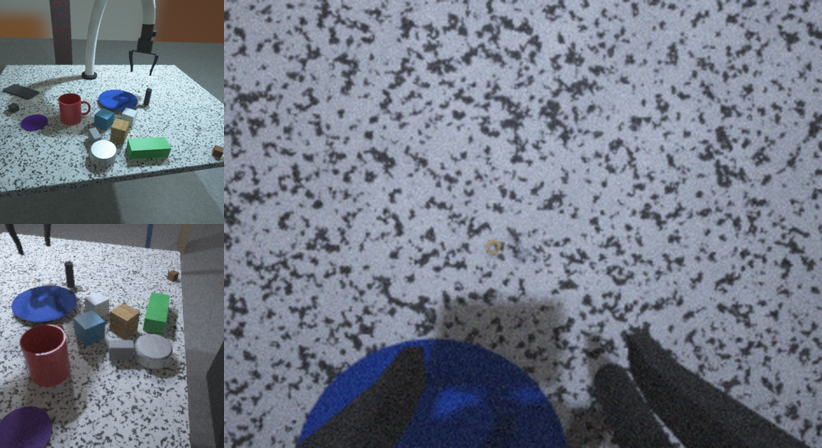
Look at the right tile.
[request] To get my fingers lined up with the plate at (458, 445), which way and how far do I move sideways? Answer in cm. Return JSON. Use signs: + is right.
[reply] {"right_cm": -4}
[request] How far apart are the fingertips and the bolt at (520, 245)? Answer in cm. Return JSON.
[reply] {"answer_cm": 11}
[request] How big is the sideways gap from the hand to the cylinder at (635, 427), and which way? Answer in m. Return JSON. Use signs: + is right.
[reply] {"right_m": 0.06}
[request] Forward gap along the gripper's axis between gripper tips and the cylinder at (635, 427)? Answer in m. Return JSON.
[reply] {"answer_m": 0.04}
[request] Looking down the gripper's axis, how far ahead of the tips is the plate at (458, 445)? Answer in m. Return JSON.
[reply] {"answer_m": 0.11}
